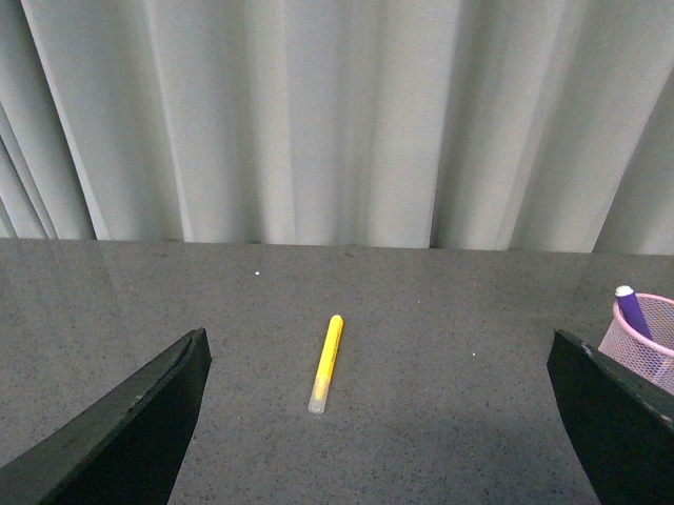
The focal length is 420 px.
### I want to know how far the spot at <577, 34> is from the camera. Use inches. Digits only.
20.8

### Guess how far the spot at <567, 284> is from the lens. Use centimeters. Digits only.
60.1

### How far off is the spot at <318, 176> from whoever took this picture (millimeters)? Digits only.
607

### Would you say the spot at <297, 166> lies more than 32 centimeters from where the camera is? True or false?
true

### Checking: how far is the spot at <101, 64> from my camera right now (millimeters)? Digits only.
531

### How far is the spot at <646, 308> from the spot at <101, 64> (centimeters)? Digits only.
69.2

